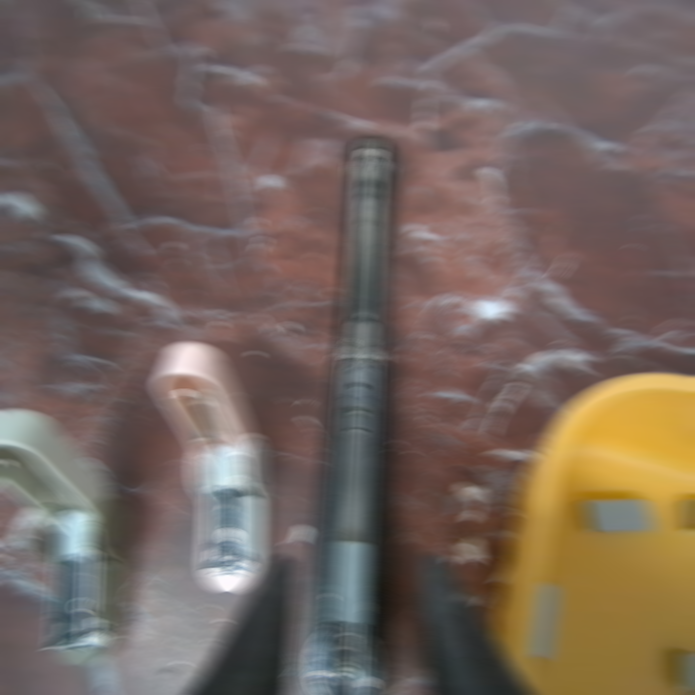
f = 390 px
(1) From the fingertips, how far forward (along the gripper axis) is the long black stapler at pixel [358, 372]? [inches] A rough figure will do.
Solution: 4 inches
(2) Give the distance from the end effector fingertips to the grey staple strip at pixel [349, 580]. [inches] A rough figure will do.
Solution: 3 inches
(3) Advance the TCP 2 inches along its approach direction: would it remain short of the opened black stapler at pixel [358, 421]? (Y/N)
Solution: Y
